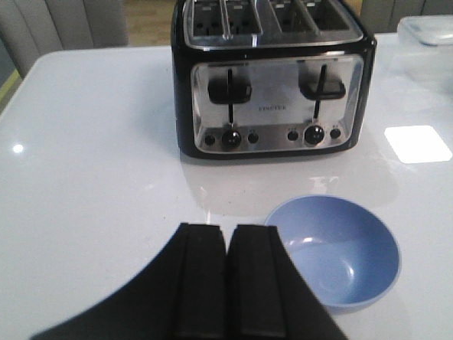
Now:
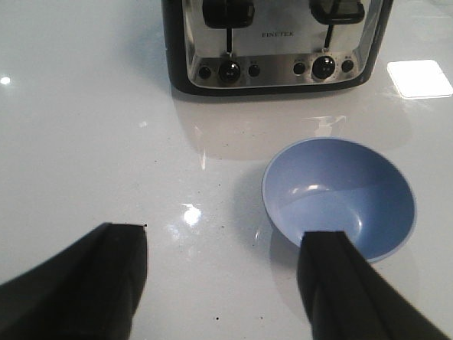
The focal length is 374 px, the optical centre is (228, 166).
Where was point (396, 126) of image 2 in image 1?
[383, 186]
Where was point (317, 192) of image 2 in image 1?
[312, 244]
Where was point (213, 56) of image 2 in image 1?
[217, 126]
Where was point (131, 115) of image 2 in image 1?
[143, 177]
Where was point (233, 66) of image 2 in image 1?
[234, 134]
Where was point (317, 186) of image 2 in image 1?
[312, 239]
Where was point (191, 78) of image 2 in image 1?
[198, 145]
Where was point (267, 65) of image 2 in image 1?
[264, 133]
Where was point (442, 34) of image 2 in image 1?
[421, 105]
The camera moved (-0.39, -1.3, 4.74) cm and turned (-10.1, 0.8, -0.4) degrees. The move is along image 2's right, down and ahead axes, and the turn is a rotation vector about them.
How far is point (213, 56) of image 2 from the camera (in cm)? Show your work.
Match in image 1: (217, 126)
Lens distortion: small
Corrected for the turn = (217, 126) rotated by (10.1, -0.8, 0.4) degrees = (212, 57)
Disparity in x = 212 - 213 = -1 px, too small to triangulate
Depth ~ 44.4 cm
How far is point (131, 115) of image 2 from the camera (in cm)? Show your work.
Match in image 1: (143, 177)
Lens distortion: small
Corrected for the turn = (143, 177) rotated by (10.1, -0.8, 0.4) degrees = (137, 110)
Disparity in x = 137 - 131 = 6 px, too small to triangulate
Depth ~ 47.8 cm
